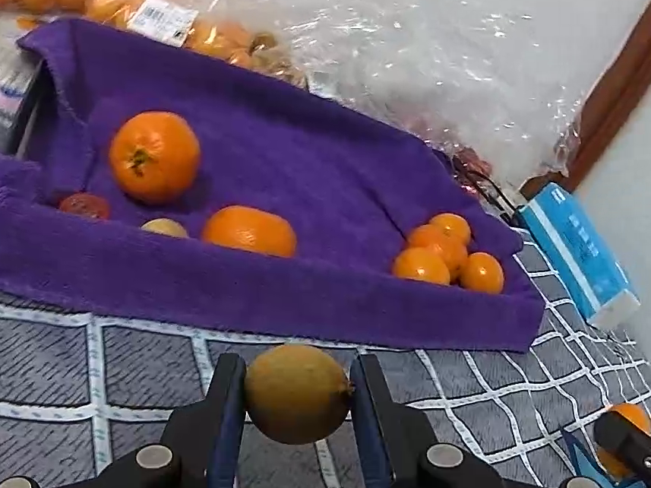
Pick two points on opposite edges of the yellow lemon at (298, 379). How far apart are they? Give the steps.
Physical size ≈ 2.5 cm
Endpoints: (298, 344), (298, 445)
Size in the image = 445 − 344 = 101 px
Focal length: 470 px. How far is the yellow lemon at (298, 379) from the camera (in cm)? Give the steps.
Depth = focal length × physical size / size in the image = 470 × 2.5 / 101 = 11.6 cm
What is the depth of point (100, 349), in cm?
15.0
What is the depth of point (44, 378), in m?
0.131
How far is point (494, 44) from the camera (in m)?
0.335
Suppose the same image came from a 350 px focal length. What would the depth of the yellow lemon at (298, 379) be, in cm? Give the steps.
Depth = focal length × physical size / size in the image = 350 × 2.5 / 101 = 8.7 cm
